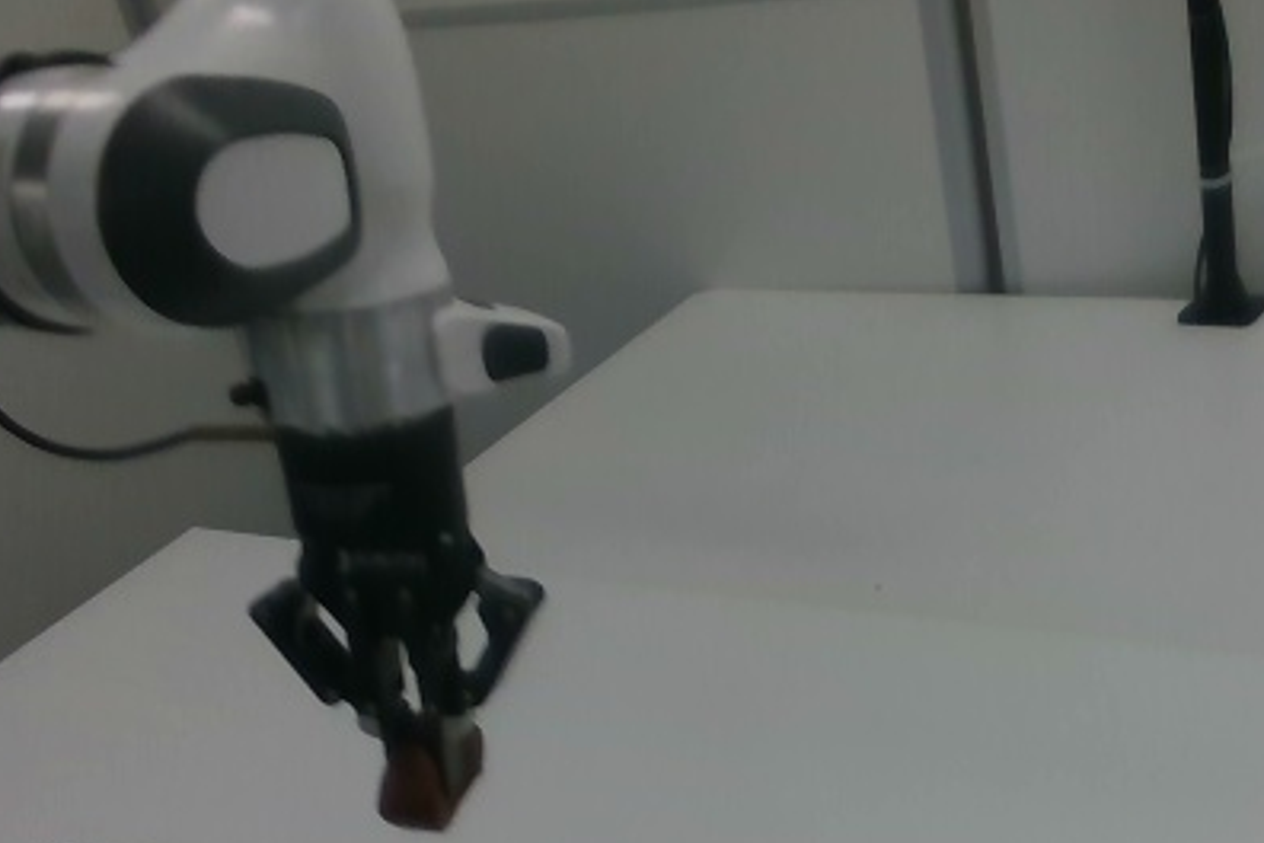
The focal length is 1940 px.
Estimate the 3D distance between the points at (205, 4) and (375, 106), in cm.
7.1
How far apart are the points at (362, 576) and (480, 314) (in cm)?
12.8
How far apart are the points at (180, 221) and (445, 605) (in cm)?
22.1
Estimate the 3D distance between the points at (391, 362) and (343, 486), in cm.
5.8
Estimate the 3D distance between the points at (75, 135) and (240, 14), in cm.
8.4
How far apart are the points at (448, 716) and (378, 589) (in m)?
0.065
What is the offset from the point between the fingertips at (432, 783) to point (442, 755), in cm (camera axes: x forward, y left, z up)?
-2.1, -0.9, 1.4
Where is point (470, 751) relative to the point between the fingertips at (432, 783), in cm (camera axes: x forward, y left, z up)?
-1.1, -2.0, 1.5
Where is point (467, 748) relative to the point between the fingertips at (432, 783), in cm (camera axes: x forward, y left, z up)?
-1.4, -1.9, 1.7
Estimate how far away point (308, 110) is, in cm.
71.5
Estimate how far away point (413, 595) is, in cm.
83.9
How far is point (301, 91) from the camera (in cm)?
72.2
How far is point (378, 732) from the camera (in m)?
0.887
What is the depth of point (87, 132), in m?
0.669
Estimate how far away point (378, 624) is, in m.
0.858
